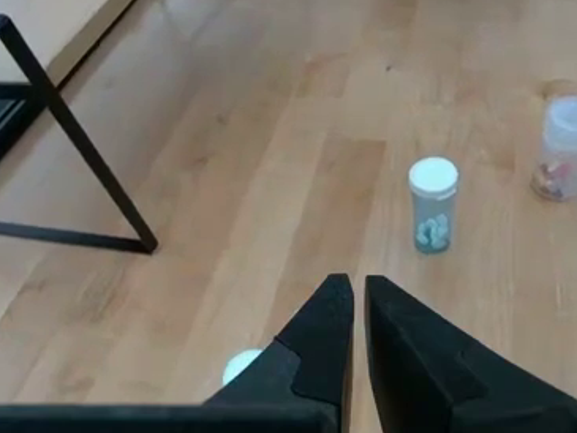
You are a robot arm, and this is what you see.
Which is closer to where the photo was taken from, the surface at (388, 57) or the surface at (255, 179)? the surface at (255, 179)
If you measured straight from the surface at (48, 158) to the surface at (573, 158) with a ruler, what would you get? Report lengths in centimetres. 41.9 cm
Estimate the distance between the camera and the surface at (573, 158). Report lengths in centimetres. 29.4 cm
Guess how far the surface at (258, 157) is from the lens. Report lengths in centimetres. 40.8 cm
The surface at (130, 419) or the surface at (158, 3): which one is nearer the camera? the surface at (130, 419)
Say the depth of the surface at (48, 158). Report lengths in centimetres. 46.3 cm
